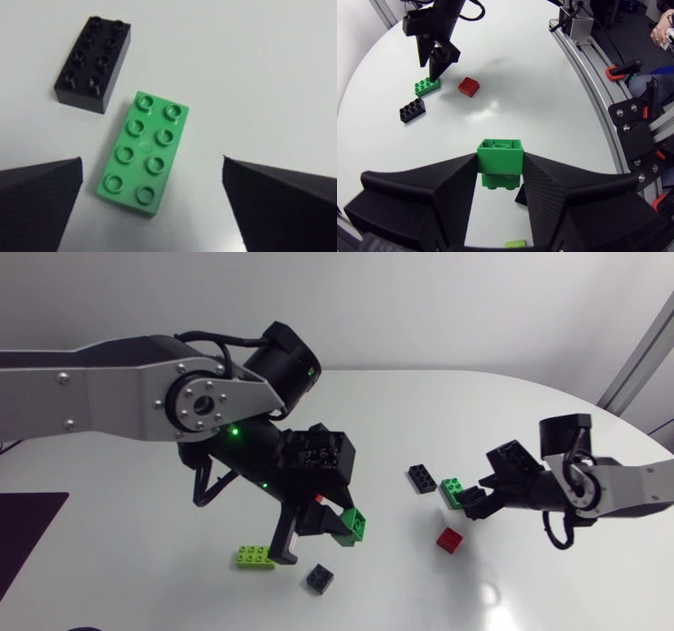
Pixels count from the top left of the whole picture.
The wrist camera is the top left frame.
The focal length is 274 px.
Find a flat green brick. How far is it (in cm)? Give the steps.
Position in the image: (144, 153)
Edge pixels: (115, 143), (172, 162)
Size in the image = √((172 - 115)² + (162 - 143)²) = 60 px
Real size ≈ 3.1 cm
Depth = focal length × real size / size in the image = 274 × 3.1 / 60 = 14.2 cm
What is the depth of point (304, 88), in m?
0.196
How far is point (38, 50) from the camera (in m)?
0.189
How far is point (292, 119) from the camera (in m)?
0.179
